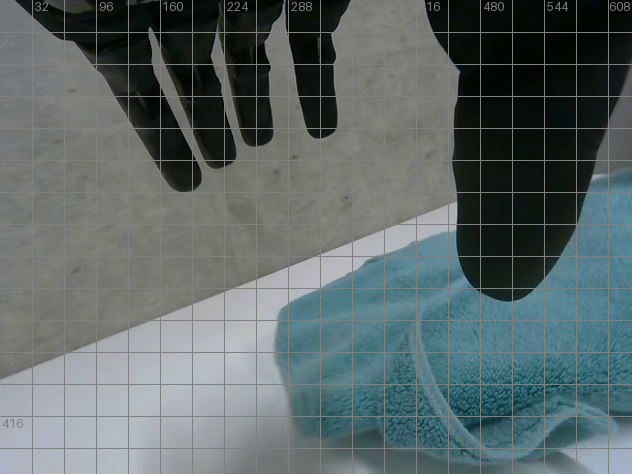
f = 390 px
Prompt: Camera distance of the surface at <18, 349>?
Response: The camera is 48.6 centimeters from the surface at <18, 349>.

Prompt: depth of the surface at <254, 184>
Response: Estimated at 60.3 centimeters.

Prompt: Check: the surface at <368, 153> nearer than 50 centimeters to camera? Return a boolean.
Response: false

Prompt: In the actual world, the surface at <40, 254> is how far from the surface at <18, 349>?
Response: Somewhere around 12.3 centimeters.

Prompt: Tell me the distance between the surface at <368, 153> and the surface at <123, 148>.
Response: Roughly 39.3 centimeters in a straight line.

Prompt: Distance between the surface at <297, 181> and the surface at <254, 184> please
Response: Just about 7.4 centimeters.

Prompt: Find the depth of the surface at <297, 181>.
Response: 63.5 centimeters.

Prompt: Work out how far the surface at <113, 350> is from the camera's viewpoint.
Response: It's about 49.5 centimeters away.

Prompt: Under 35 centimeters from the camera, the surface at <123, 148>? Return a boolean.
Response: false

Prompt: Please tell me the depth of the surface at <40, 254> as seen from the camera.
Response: I'd say 48.7 centimeters.

